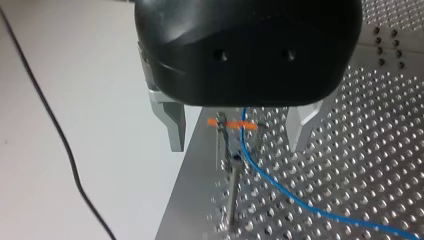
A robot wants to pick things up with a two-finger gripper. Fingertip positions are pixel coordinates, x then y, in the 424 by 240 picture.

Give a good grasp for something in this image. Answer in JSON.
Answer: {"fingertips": [[230, 172], [236, 115]]}

